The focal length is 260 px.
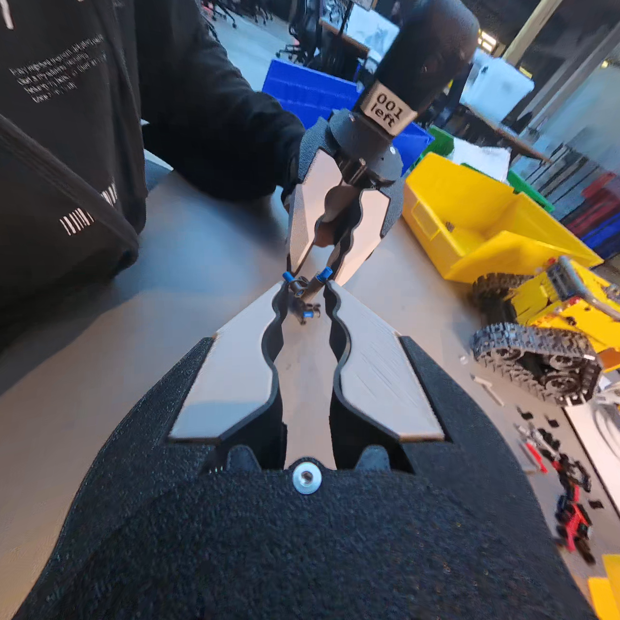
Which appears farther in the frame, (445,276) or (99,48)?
(445,276)

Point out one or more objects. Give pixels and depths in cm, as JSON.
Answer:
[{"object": "yellow tracked vehicle", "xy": [536, 342], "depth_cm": 28.5}]

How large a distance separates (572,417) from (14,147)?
1.724 feet

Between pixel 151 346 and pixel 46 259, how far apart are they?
0.253 ft

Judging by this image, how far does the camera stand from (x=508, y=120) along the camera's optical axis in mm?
4454

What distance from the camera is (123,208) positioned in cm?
20.9

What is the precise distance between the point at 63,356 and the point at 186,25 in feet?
1.117

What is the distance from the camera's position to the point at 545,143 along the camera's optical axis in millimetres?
4300

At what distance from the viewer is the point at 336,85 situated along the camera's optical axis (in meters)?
0.534

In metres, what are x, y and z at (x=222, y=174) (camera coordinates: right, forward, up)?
(-0.108, 0.320, 0.167)

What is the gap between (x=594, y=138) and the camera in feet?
12.210

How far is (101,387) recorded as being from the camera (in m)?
0.161

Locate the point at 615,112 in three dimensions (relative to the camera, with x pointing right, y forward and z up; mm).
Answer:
(4162, 3539, 2691)

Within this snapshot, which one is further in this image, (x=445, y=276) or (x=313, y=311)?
(x=445, y=276)

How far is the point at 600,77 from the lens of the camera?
3.792 metres

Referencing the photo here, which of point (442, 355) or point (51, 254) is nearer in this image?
point (51, 254)

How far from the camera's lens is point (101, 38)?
142mm
